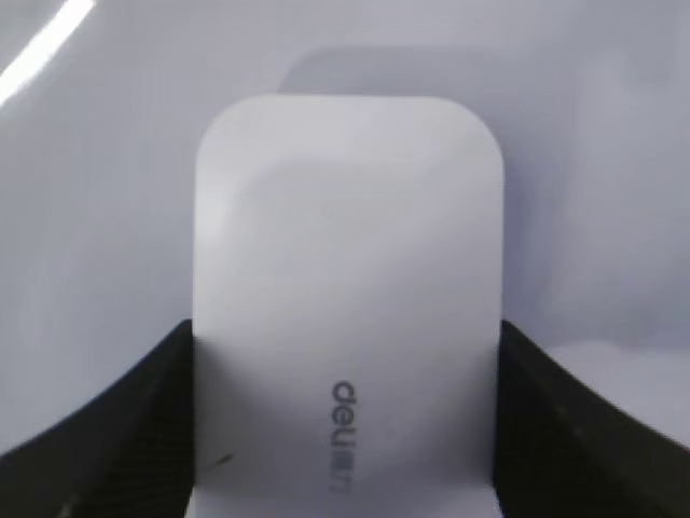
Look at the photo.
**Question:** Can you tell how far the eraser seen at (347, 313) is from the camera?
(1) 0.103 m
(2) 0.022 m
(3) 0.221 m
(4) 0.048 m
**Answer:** 1

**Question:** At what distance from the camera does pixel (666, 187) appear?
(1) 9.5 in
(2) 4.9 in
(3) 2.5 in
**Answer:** 2

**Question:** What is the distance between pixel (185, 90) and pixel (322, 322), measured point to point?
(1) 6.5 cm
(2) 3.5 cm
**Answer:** 1

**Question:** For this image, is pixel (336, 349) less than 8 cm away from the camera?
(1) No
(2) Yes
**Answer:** 1

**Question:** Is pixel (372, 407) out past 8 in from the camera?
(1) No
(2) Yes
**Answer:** 1

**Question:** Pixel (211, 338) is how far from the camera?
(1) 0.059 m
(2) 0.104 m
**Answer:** 2

